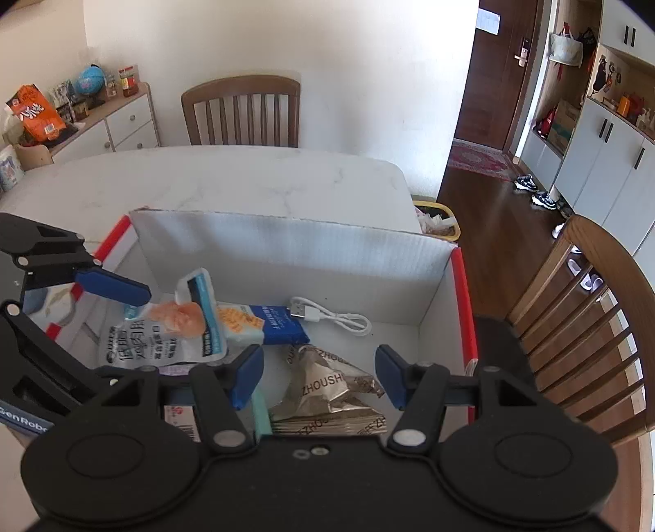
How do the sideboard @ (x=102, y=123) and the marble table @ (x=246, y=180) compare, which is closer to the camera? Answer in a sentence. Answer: The marble table is nearer.
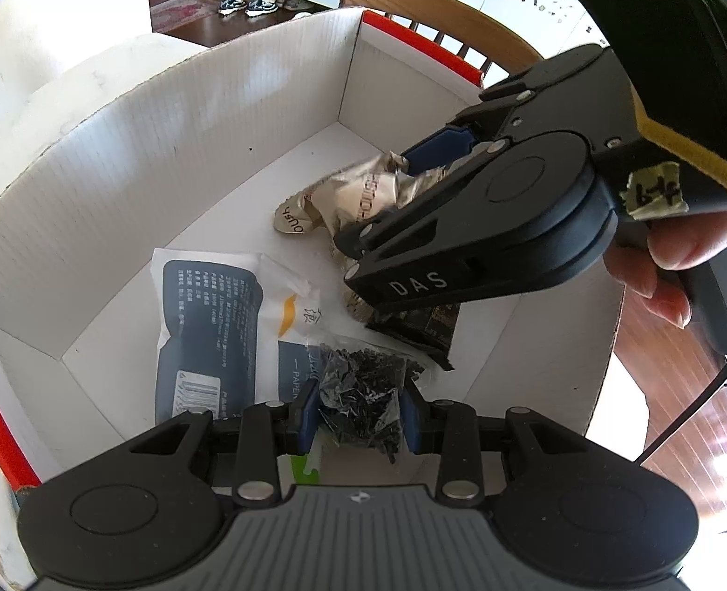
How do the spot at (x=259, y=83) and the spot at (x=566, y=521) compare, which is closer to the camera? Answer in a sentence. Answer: The spot at (x=566, y=521) is nearer.
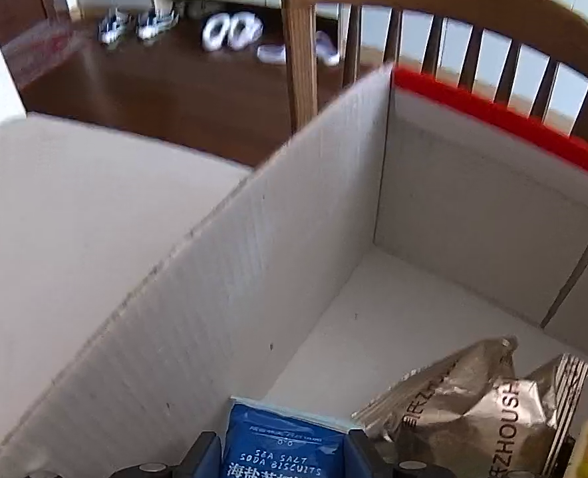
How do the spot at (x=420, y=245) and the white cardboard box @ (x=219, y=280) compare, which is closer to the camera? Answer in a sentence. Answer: The white cardboard box @ (x=219, y=280) is nearer.
